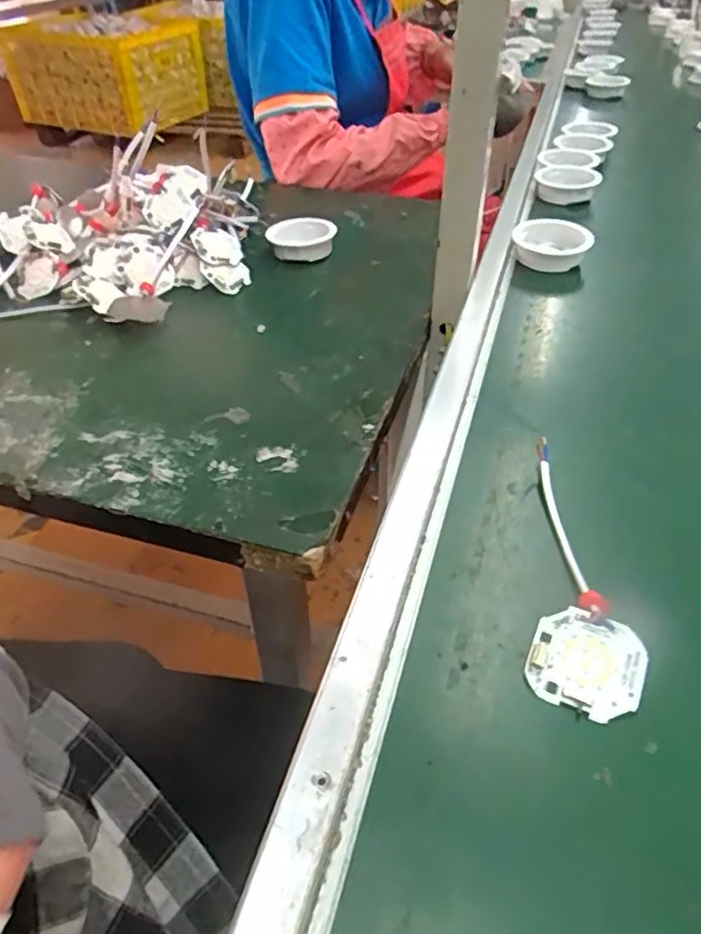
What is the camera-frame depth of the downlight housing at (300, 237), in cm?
67.7
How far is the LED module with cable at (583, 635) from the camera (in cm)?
32.7
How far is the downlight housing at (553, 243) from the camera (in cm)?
61.8
